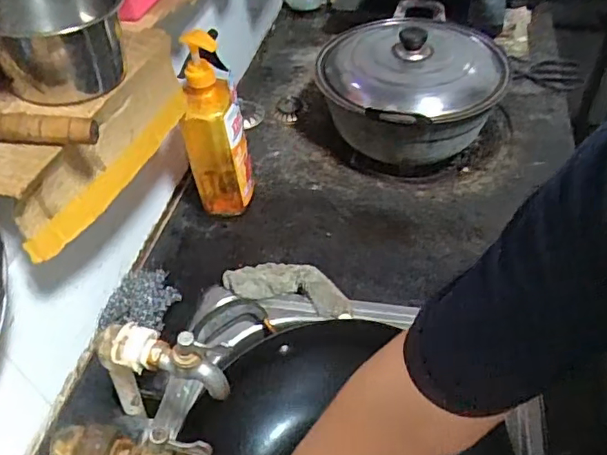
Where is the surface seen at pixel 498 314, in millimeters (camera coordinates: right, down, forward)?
(107, 48, 295)

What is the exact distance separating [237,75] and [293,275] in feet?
2.297

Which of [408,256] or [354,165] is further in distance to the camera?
[354,165]

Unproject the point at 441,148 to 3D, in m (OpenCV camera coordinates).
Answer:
(0.214, -0.122, 0.844)

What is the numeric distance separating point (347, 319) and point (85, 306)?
0.326 m

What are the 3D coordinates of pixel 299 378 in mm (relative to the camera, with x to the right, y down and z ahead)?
(-4, 184, 661)

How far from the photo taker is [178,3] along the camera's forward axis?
0.702 meters

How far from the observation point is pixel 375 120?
31.02 inches

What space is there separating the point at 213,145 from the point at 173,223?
0.161 metres

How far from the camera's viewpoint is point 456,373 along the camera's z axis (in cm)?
31.4

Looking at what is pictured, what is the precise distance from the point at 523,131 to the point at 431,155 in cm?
20.6

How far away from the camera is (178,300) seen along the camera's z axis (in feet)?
2.365

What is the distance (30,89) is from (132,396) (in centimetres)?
32.5

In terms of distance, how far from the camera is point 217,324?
0.660 m

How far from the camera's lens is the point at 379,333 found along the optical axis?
2.155 ft

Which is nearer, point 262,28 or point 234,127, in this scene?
point 234,127

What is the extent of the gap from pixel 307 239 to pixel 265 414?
0.252m

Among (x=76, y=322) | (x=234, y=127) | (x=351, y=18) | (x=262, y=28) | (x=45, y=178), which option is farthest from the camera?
(x=262, y=28)

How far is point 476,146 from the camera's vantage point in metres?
0.926

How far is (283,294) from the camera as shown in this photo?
702 millimetres

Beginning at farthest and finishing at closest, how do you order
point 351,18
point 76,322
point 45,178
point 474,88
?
point 351,18 > point 474,88 > point 76,322 > point 45,178

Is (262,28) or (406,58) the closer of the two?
(406,58)

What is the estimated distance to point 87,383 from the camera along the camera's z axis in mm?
659
